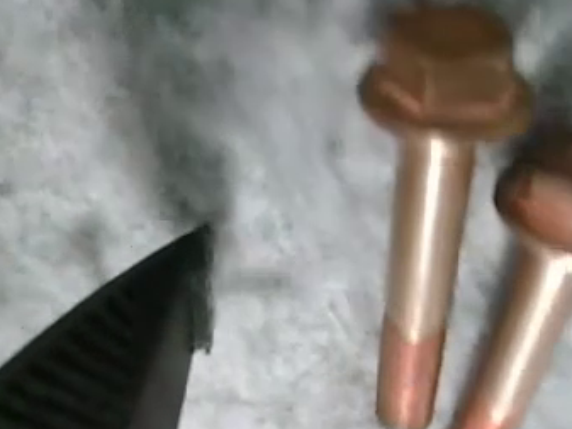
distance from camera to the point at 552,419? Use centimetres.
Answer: That's 13.7 centimetres.
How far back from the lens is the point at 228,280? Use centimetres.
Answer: Its depth is about 12.5 centimetres.
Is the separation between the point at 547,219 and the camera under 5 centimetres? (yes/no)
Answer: No.
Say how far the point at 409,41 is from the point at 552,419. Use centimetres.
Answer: 7.9 centimetres or so.
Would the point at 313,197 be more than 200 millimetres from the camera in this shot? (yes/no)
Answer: No.
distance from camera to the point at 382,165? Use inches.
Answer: Maybe 4.3 inches.
